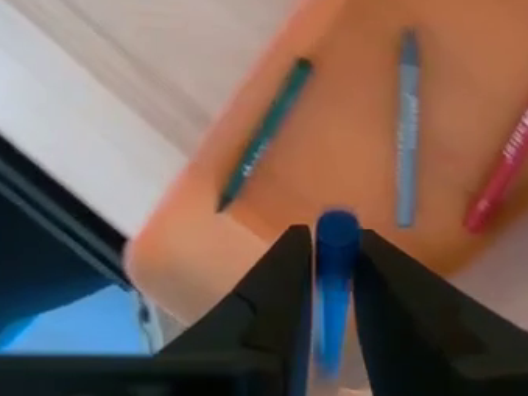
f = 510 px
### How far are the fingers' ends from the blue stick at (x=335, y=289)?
The gap is 0.011 m.

